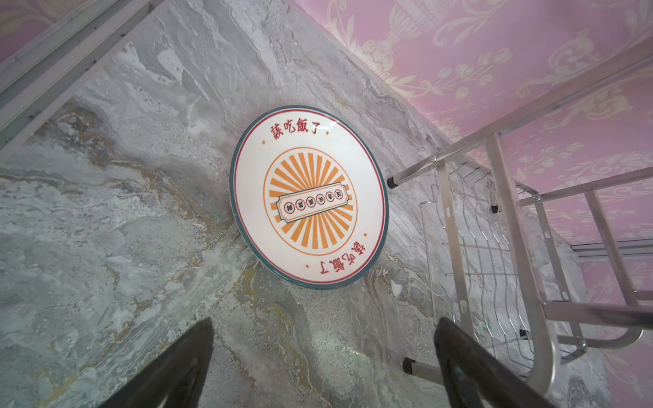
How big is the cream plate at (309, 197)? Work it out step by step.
Real size ~ 19.4 cm
Opposite edges: (274, 109), (343, 285)
Size in pixels = sqrt((343 - 274)**2 + (285 - 109)**2) = 189 px
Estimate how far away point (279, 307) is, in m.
0.225
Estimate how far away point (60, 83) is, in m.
0.191
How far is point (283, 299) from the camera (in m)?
0.229
